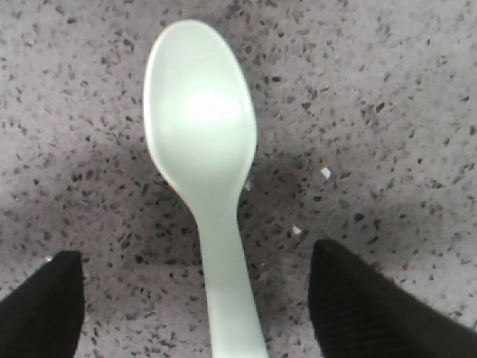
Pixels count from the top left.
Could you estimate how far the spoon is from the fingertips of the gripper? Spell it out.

five centimetres

